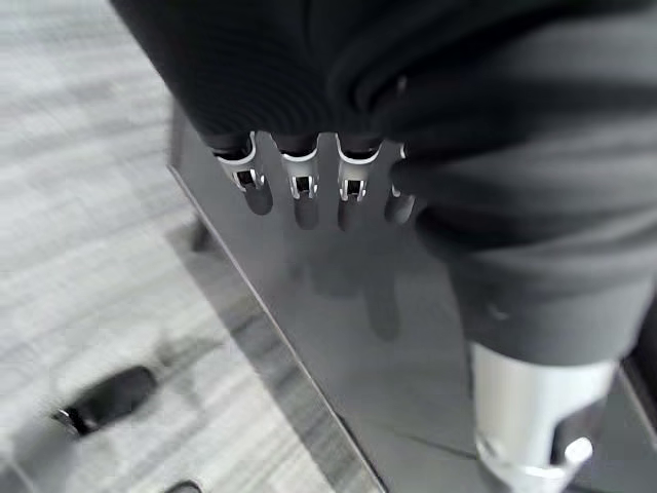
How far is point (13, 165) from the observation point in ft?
1.795

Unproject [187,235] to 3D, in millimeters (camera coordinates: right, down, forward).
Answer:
(-294, -57, 638)

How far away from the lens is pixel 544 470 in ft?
0.247

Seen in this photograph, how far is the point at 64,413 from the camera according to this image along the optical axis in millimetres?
488

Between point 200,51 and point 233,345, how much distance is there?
62.5cm

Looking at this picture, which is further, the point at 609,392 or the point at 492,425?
the point at 609,392

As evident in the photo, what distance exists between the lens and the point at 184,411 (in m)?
0.568

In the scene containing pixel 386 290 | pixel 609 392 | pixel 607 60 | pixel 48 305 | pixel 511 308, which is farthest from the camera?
pixel 48 305

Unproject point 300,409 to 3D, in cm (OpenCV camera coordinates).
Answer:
(-7.4, 30.2, 67.1)

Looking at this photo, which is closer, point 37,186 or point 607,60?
point 607,60

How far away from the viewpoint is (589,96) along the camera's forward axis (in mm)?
44

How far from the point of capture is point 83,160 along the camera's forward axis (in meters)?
0.597

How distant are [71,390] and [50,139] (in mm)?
447

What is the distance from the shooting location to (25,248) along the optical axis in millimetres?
523

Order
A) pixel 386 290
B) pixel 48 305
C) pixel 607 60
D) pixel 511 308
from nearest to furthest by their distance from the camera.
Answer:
pixel 607 60, pixel 511 308, pixel 386 290, pixel 48 305

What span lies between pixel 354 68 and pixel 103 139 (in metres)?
0.747

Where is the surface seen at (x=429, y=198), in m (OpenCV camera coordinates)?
(0.019, -0.014, 0.066)

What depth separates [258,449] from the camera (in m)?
0.613

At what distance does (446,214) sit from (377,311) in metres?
0.270

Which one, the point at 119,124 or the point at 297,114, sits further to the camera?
the point at 119,124

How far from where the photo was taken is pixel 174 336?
587mm

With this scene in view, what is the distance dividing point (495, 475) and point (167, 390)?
0.608m
